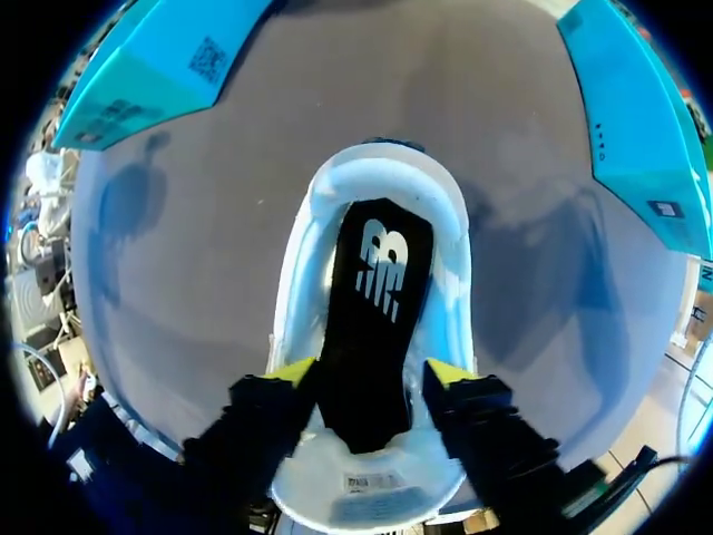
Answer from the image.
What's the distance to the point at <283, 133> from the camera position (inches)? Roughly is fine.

It's roughly 6 in from the lens.

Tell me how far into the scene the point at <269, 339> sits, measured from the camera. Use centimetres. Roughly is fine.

Around 19 cm.

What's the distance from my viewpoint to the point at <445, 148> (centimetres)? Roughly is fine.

Roughly 16 cm.

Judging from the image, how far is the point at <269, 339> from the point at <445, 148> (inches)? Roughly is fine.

9 in

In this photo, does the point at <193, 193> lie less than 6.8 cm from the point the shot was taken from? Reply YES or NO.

NO.

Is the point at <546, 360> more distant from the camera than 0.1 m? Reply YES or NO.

YES.

